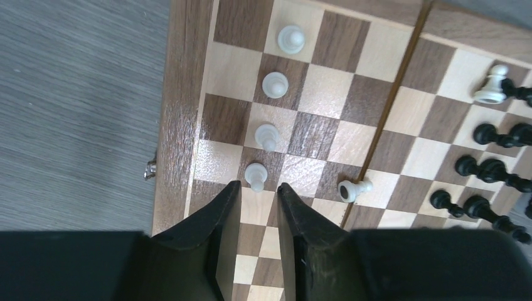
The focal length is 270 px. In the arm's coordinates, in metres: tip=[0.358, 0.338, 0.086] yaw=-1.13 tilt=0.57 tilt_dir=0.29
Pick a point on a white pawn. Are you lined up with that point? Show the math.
White pawn: pixel (255, 174)
Spot straight below the gripper: (252, 162)
Error right in the image ~ 0.001 m
Error up in the image ~ -0.006 m
Image right, in the arm's axes = (cos(yaw), sin(yaw)) = (cos(-1.13), sin(-1.13)) = (0.427, -0.904)
Image up, in the arm's axes = (-sin(yaw), cos(yaw)) = (0.904, 0.427)
Move = error right * image right + error up * image up = 0.001 * (0.427, -0.904) + (-0.006) * (0.904, 0.427) = (-0.005, -0.003) m
New position = tip + move = (0.358, 0.338) + (-0.005, -0.003) = (0.353, 0.335) m
Distance to move = sqrt((-0.005)**2 + (-0.003)**2) = 0.006 m
Lined up (within 0.02 m)? 0.006 < 0.02, so yes
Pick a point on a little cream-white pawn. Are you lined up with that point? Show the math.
Little cream-white pawn: pixel (349, 189)
Spot straight below the gripper: (252, 162)
Error right in the image ~ 0.067 m
Error up in the image ~ -0.018 m
Image right, in the arm's axes = (cos(yaw), sin(yaw)) = (cos(-1.13), sin(-1.13)) = (0.427, -0.904)
Image up, in the arm's axes = (-sin(yaw), cos(yaw)) = (0.904, 0.427)
Move = error right * image right + error up * image up = 0.067 * (0.427, -0.904) + (-0.018) * (0.904, 0.427) = (0.012, -0.068) m
New position = tip + move = (0.358, 0.338) + (0.012, -0.068) = (0.370, 0.270) m
Distance to move = sqrt(0.012**2 + (-0.068)**2) = 0.069 m
Lined up (within 0.02 m)? 0.069 >= 0.02, so no
